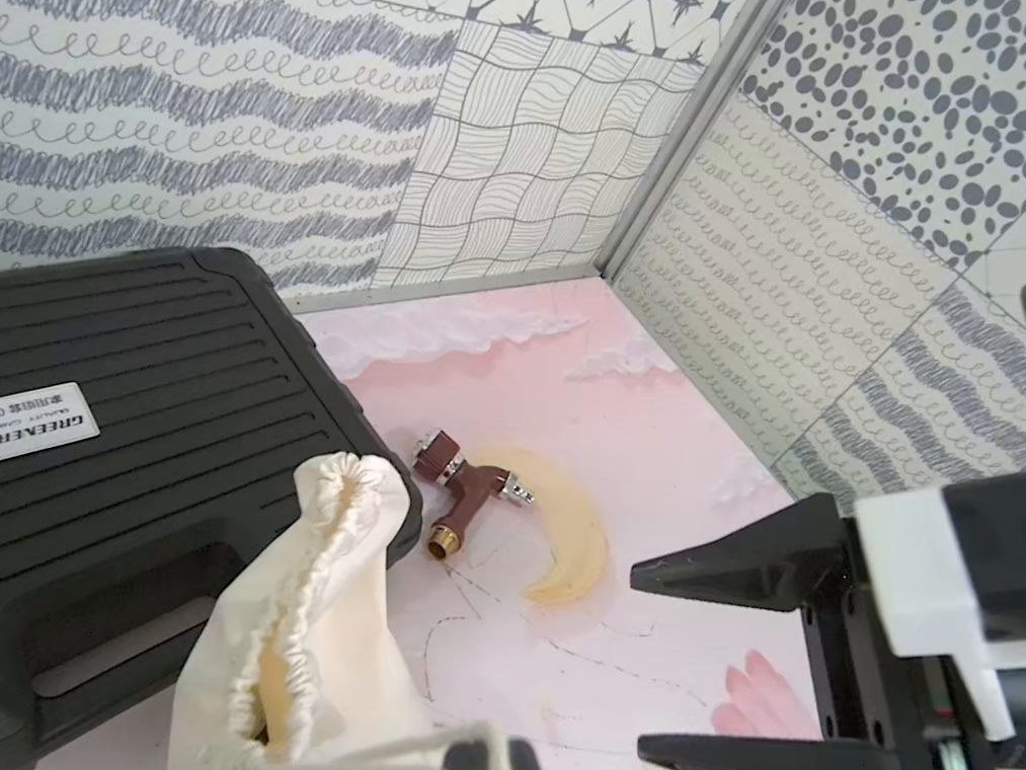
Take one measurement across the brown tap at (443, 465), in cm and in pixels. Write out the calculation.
Real size ≈ 6.9 cm
Edges: (426, 439), (474, 514)
Size in pixels = sqrt((474 - 426)^2 + (514 - 439)^2) = 89 px
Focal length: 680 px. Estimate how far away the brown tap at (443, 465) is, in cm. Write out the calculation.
Distance from the camera = focal length * real size / size in pixels = 680 * 6.9 / 89 = 52.7 cm
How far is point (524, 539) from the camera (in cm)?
58.0
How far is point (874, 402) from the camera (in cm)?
77.1
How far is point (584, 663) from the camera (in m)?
0.525
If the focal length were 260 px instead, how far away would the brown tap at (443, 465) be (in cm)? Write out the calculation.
Distance from the camera = focal length * real size / size in pixels = 260 * 6.9 / 89 = 20.2 cm
